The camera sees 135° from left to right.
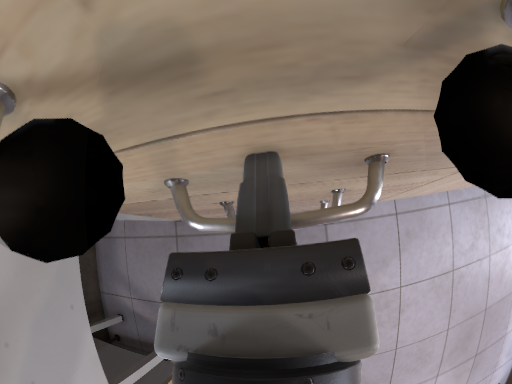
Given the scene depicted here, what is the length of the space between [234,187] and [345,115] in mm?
146

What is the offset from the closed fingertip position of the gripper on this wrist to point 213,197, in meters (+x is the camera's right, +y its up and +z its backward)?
(-0.056, -0.024, -0.134)

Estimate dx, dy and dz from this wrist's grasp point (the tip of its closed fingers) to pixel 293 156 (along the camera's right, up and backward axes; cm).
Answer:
(1.9, 0.5, -0.6)

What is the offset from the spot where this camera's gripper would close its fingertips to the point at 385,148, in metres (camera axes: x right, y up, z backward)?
(0.083, 0.012, 0.002)

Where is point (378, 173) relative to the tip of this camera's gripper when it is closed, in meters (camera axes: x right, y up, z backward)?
(0.084, -0.004, -0.011)

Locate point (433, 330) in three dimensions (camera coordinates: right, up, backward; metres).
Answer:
(0.799, -0.624, -0.605)

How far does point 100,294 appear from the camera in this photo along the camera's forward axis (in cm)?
87.4

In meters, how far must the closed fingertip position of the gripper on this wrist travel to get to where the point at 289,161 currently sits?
0.03

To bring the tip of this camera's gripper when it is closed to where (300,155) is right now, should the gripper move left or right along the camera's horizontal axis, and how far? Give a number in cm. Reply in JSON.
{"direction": "right", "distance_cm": 2.4}

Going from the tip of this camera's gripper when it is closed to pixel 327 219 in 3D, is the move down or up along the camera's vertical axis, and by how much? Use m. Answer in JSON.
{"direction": "down", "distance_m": 0.036}

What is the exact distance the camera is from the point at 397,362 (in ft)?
2.00

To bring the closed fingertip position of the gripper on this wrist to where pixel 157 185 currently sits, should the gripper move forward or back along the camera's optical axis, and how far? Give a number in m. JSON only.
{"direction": "forward", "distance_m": 0.048}

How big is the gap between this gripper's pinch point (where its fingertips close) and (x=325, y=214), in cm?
5.6

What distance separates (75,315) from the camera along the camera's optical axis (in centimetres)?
28.0

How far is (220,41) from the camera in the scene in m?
0.04

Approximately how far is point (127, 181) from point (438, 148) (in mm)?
249

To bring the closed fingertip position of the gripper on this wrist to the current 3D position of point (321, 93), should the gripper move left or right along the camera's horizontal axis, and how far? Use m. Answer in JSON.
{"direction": "right", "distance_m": 0.018}

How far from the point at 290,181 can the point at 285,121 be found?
0.12 m

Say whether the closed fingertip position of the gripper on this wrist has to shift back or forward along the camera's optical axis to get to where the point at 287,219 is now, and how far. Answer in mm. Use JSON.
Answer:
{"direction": "back", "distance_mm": 40}

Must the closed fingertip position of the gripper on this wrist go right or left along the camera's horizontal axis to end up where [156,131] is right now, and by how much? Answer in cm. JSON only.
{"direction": "left", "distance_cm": 4.7}
